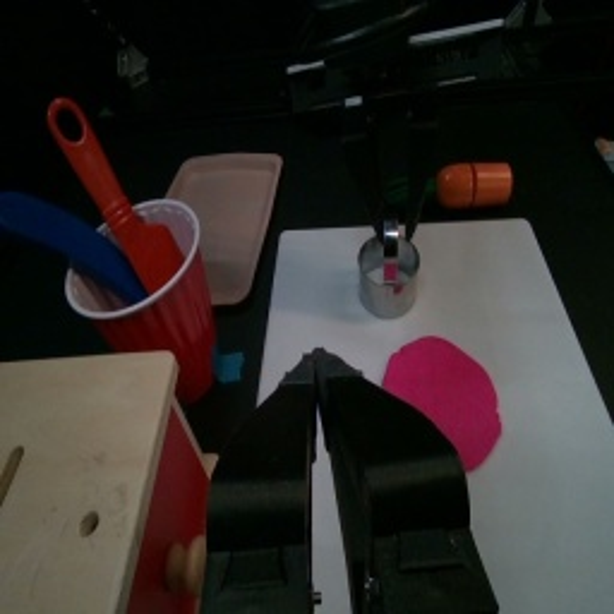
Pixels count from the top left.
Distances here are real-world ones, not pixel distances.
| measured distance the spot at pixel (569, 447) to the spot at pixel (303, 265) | 24 centimetres. |
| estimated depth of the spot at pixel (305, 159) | 48 centimetres. |
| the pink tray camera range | 45 centimetres. |
